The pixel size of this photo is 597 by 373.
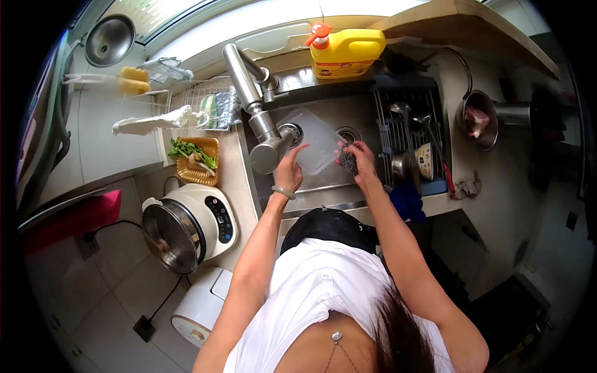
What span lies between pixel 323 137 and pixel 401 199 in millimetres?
294

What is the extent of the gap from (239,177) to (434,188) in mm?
629

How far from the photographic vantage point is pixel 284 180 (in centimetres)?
47.1

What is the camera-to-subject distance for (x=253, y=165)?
0.164 m

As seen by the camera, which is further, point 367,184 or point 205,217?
point 205,217

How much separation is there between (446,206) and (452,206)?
3.4 cm

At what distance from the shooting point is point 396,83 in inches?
18.71

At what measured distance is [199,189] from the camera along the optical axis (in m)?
0.510

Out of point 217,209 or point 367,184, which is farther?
point 217,209

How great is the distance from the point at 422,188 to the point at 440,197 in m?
0.090

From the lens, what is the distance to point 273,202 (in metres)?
0.463

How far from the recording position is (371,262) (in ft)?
1.338

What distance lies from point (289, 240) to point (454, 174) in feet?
1.911

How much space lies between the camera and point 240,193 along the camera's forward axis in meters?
0.571

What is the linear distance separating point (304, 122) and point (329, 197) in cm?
33.4

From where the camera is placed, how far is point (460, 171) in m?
0.505

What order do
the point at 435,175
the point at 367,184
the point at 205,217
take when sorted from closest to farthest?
the point at 367,184 → the point at 205,217 → the point at 435,175

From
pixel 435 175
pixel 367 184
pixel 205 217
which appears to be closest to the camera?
pixel 367 184

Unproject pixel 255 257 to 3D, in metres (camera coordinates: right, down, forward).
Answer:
(-0.114, 0.131, 0.387)

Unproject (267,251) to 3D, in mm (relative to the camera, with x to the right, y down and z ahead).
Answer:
(-94, 122, 408)

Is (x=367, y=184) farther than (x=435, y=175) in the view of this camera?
No

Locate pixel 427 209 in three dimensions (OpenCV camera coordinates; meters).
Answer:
(0.398, 0.043, 0.556)

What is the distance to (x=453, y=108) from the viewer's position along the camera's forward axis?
0.457m
